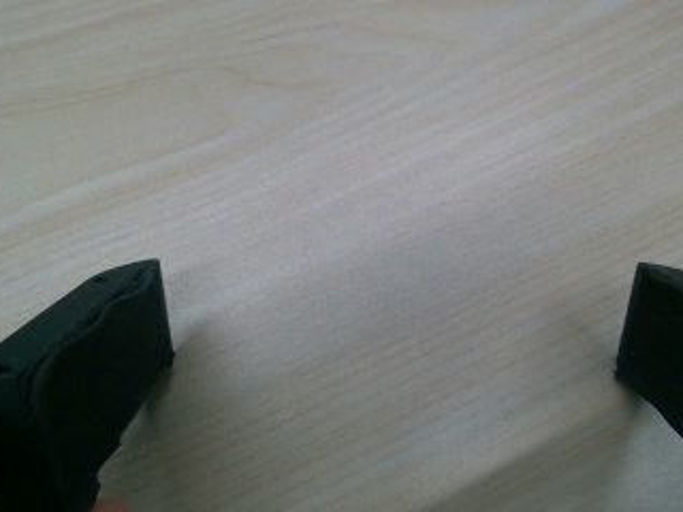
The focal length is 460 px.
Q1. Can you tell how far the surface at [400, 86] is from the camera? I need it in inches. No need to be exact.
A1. 5 in

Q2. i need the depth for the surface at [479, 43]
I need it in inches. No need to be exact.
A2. 5 in

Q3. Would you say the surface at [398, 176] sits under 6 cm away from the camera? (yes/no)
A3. no

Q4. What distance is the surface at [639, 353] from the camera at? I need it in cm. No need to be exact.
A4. 8 cm

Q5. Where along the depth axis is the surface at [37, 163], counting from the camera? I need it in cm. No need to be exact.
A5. 12 cm

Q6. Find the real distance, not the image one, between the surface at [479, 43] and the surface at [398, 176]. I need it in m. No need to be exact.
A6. 0.05 m

